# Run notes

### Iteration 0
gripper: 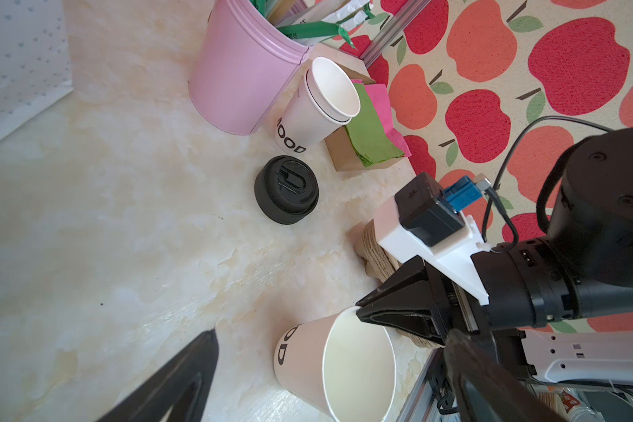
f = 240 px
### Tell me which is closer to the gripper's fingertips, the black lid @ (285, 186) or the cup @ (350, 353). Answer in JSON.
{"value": "cup"}


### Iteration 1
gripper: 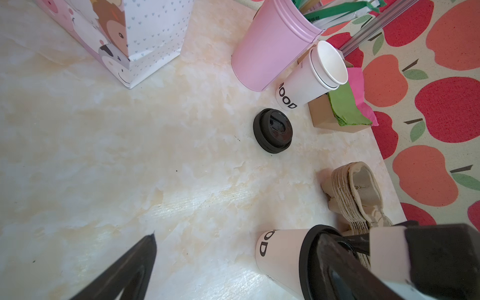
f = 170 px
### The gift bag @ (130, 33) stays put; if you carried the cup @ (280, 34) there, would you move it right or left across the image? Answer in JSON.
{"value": "left"}

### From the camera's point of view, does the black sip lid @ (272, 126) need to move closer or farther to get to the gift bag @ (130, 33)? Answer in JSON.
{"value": "closer"}


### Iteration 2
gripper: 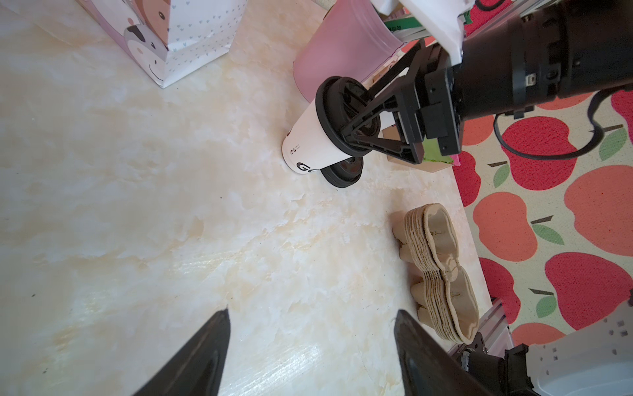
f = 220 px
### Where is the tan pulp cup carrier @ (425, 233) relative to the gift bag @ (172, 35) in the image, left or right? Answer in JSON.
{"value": "right"}

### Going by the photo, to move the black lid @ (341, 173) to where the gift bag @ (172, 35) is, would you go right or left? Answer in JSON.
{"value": "left"}

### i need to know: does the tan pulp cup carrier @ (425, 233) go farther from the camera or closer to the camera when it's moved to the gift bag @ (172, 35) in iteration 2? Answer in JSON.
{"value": "closer"}

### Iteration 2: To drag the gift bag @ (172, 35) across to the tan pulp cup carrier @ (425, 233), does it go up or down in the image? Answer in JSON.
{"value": "down"}

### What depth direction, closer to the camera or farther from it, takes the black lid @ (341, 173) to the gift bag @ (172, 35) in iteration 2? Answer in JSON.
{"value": "closer"}

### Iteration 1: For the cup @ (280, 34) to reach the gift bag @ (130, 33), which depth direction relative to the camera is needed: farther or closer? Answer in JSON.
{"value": "closer"}

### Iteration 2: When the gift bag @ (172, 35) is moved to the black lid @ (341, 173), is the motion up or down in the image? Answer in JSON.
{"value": "down"}

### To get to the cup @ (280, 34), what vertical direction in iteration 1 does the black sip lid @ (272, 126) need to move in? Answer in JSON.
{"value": "up"}

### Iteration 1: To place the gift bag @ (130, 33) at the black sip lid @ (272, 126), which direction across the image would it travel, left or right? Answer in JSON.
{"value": "right"}

